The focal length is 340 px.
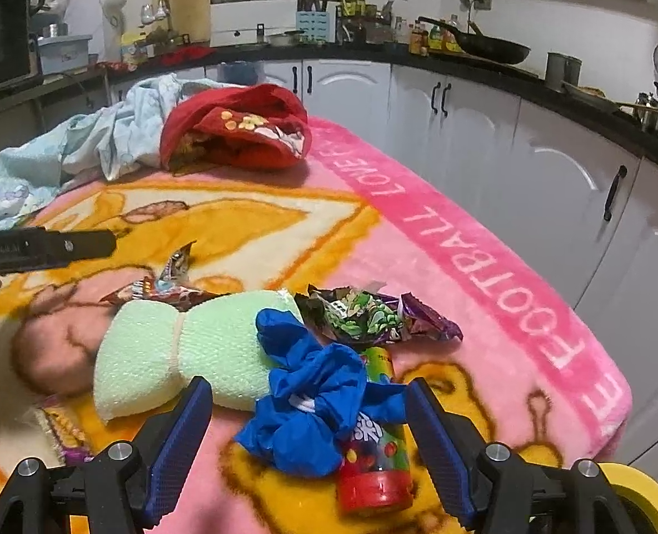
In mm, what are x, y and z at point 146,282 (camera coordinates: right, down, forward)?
(-132, 9, 223)

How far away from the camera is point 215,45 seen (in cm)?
154.9

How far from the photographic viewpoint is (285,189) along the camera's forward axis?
40.4 centimetres

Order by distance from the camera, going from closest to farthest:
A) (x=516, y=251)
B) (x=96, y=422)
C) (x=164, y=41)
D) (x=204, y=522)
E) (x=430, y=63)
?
(x=204, y=522) < (x=96, y=422) < (x=516, y=251) < (x=430, y=63) < (x=164, y=41)

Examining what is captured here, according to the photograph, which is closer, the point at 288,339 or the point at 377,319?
the point at 288,339

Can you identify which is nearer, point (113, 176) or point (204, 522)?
point (204, 522)

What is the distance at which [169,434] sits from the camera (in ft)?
0.262

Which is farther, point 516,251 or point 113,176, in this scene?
point 516,251

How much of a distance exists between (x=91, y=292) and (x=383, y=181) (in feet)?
1.206

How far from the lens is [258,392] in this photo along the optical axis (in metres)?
0.157

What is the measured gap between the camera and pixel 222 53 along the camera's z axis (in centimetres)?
117.1

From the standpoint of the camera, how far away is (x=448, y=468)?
0.245 feet

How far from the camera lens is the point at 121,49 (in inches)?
51.77

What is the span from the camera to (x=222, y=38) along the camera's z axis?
1535 mm

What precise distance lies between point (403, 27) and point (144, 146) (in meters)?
1.886

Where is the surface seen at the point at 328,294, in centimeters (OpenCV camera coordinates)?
(0.0, 1.9, 24.0)

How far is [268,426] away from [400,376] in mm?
95

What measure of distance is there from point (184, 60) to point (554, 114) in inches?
52.24

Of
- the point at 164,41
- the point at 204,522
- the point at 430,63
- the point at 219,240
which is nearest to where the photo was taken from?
the point at 204,522

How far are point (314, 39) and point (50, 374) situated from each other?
6.572 feet

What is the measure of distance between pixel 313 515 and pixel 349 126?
1582mm

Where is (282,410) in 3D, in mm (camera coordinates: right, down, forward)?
(-21, 65, 144)

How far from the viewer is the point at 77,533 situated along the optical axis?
0.096 metres
